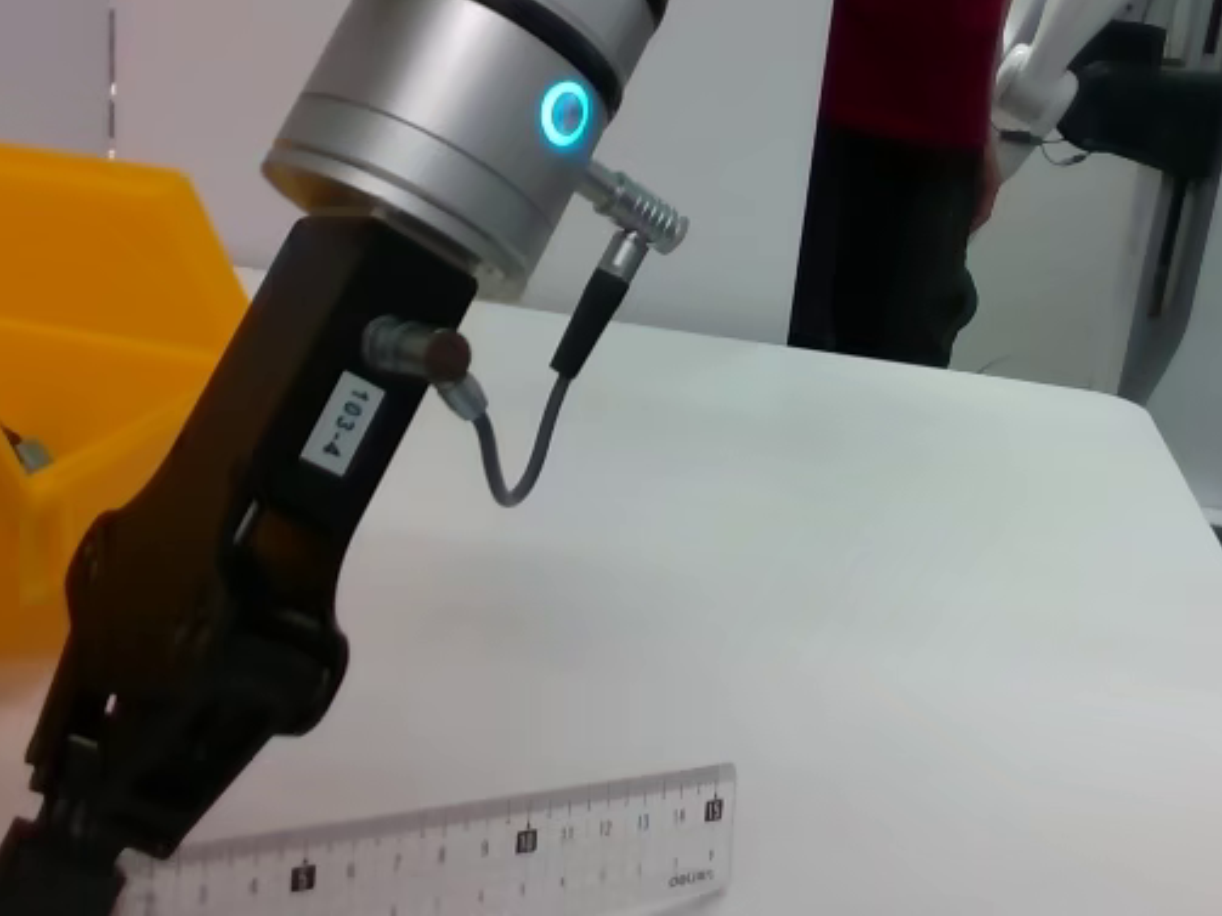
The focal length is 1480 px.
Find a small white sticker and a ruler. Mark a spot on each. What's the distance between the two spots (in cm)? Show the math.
Small white sticker: at (343, 423), depth ≈ 27.9 cm
Ruler: at (640, 841), depth ≈ 34.9 cm
Gap across the image ≈ 11.5 cm
Depth gap = 34.9 - 27.9 = 7.0 cm
Total distance = √(gap across the image² + depth gap²) = √(11.5² + 7.0²) = 13.5 cm
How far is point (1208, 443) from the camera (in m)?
2.07
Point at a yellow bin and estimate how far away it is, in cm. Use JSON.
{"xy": [91, 290], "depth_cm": 50.7}
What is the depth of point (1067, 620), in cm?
52.5
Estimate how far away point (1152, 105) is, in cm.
195.7
